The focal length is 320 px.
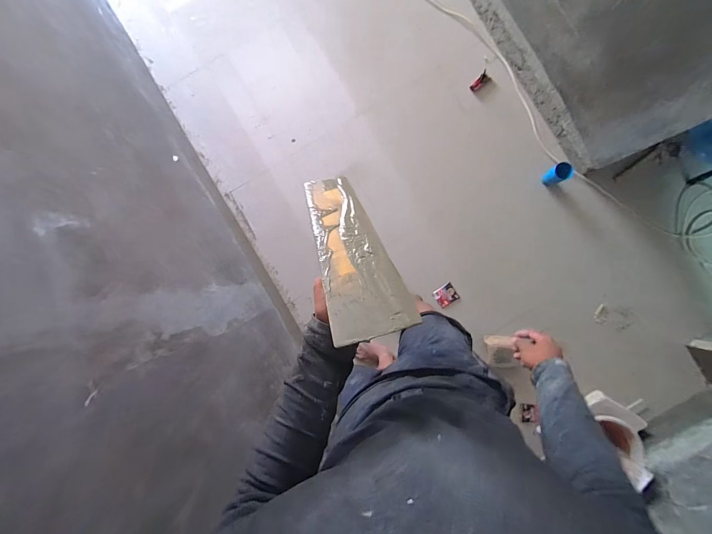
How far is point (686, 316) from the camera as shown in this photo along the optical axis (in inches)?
56.99

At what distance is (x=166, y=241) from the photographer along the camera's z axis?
825 millimetres

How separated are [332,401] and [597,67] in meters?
1.413

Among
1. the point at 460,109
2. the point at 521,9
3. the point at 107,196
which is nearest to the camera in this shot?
the point at 107,196

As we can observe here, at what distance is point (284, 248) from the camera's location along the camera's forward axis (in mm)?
1511

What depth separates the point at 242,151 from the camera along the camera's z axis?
1.507 meters

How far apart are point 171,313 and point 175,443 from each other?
0.872 ft

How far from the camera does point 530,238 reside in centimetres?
161.6

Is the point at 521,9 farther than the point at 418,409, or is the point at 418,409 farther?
the point at 521,9

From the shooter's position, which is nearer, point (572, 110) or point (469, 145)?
point (572, 110)

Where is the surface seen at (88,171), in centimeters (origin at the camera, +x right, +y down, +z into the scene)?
(-57.3, -20.5, 68.4)

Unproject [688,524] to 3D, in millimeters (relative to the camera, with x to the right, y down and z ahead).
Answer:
(1096, 846, 1048)

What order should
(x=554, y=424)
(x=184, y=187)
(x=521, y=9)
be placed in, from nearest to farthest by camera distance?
(x=554, y=424), (x=184, y=187), (x=521, y=9)

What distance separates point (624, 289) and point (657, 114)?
0.758 metres

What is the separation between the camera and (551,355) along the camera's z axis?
23.95 inches

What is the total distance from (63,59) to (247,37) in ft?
3.095

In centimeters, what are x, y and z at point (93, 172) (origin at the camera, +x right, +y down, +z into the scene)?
(-57.3, -20.7, 69.6)

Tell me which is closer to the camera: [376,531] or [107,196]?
[376,531]

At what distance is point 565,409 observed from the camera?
50.1cm

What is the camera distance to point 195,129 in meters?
1.509

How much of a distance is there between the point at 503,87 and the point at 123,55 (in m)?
1.636

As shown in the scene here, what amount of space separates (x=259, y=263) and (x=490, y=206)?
4.090 feet

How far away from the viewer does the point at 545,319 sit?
162.5 cm
